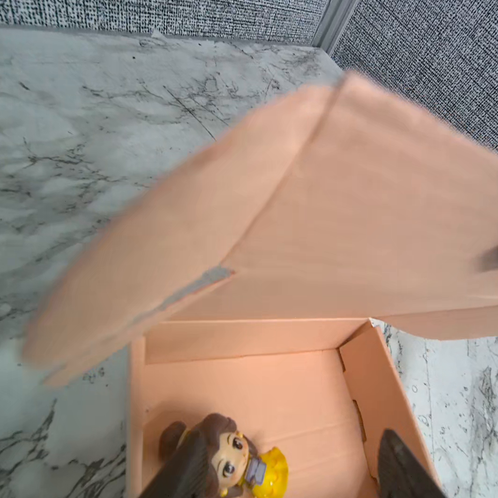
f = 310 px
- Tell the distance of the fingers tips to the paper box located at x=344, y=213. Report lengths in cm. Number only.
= 7.4
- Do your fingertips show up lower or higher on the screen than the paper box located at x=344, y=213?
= lower
